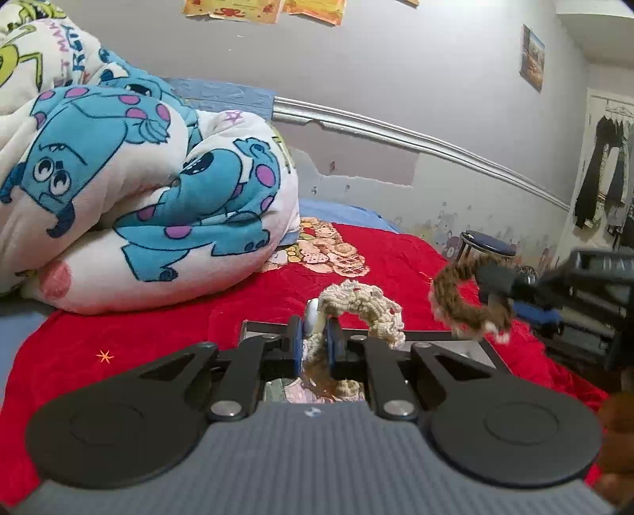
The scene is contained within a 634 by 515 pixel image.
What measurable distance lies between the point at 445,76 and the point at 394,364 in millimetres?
1598

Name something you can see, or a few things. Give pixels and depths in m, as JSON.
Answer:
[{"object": "red blanket", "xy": [138, 336], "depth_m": 0.291}, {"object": "cream knitted scrunchie", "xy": [362, 307], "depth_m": 0.138}, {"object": "round stool", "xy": [487, 243], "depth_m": 1.215}]

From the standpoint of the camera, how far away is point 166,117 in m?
0.382

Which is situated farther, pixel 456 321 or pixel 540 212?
pixel 540 212

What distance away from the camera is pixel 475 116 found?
1.347 metres

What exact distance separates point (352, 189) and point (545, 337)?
120.2 centimetres

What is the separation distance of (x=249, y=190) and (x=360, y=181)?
98.2cm

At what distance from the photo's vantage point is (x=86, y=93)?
26.9cm

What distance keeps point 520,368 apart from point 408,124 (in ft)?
4.004

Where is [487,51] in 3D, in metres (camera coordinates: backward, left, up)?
(-1.199, -1.018, 1.172)

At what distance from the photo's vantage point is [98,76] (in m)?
0.388

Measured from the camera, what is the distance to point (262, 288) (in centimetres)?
45.6

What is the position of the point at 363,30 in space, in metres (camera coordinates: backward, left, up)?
(-1.015, -0.218, 0.969)

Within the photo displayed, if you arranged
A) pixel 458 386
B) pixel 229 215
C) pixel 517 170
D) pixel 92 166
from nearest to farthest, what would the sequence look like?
pixel 458 386
pixel 92 166
pixel 229 215
pixel 517 170

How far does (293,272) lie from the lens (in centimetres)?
52.2

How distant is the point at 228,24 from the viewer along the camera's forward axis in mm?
863

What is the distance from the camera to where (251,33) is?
90.8 cm

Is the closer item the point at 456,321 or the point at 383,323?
the point at 383,323
